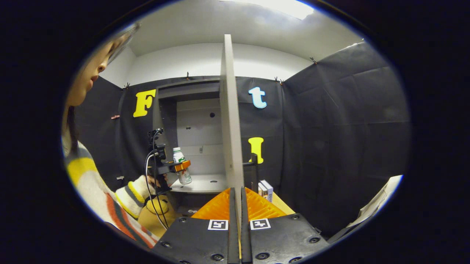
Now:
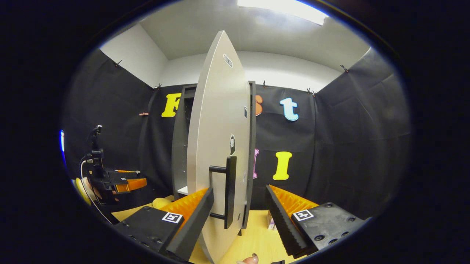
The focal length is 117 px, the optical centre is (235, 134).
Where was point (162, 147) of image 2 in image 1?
[139, 147]
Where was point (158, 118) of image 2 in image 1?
[130, 119]
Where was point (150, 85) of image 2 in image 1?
[118, 85]
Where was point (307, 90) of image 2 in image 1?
[275, 79]
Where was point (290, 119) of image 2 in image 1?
[259, 107]
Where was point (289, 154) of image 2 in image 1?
[261, 139]
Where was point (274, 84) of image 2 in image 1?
[243, 74]
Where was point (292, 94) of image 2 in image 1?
[259, 83]
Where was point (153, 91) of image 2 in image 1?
[122, 91]
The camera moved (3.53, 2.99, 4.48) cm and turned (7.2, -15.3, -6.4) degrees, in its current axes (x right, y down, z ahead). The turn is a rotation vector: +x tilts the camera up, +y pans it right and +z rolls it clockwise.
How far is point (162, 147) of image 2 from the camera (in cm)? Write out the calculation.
Same point in image 1: (139, 147)
Lens distortion: too large to triangulate
Depth by eye: about 89.8 cm
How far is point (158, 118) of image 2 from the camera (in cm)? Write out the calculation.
Same point in image 1: (130, 119)
Lens distortion: too large to triangulate
Depth by eye: about 95.3 cm
